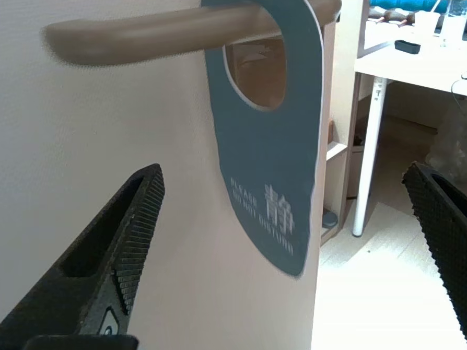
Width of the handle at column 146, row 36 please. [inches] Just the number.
0.7

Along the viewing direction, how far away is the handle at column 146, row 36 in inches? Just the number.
5.1

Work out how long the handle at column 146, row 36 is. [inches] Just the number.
3.6

